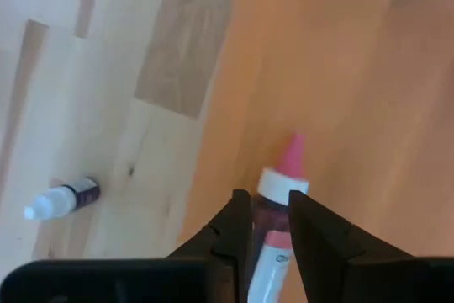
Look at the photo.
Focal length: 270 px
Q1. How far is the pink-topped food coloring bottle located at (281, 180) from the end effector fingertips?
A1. 1.5 inches

